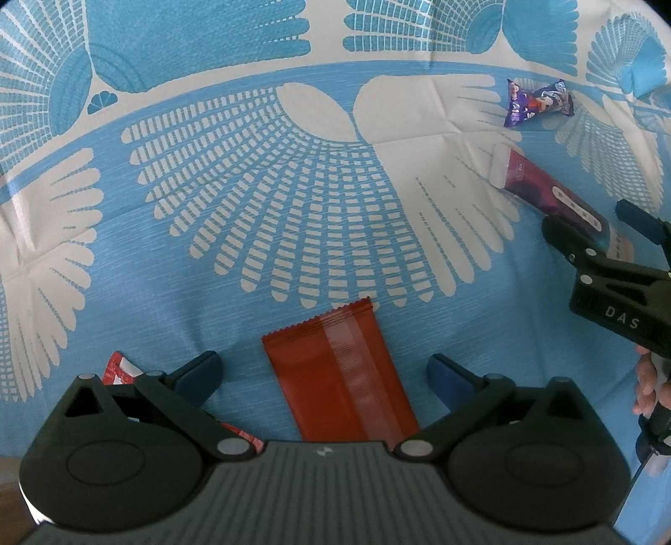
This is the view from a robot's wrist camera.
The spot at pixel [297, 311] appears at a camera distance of 148mm.
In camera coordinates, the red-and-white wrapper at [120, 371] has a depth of 138mm.
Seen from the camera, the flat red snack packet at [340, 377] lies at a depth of 140mm.
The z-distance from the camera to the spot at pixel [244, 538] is 34mm.
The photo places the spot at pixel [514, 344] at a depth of 147mm.
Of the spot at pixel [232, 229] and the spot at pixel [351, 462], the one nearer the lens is the spot at pixel [351, 462].
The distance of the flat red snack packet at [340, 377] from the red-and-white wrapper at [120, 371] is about 120mm.
